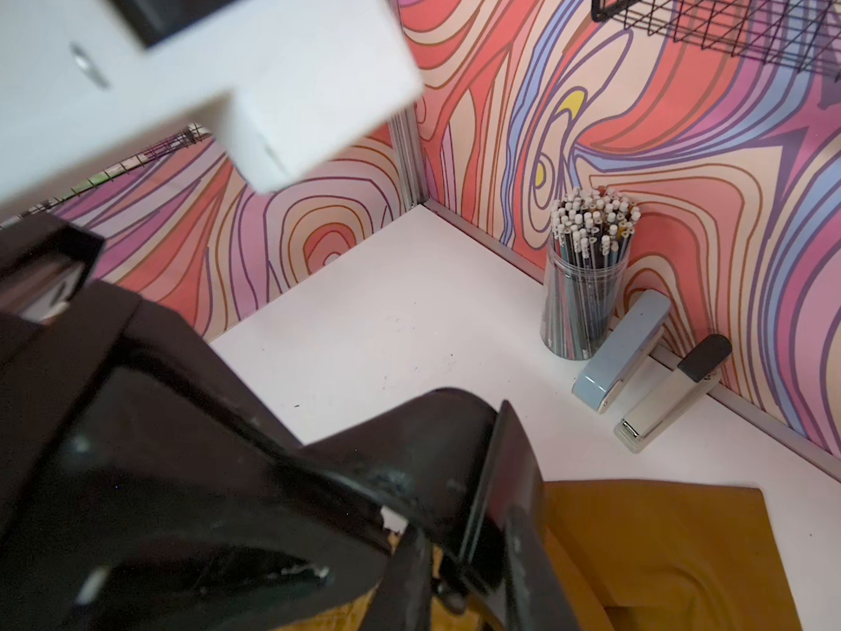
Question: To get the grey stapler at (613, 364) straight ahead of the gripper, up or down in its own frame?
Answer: down

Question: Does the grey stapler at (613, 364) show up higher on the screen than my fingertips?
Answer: yes

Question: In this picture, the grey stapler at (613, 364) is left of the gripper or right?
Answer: right

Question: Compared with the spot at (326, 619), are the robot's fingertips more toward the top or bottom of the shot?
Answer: top

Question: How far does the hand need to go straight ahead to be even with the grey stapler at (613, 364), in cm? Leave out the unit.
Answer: 31.5

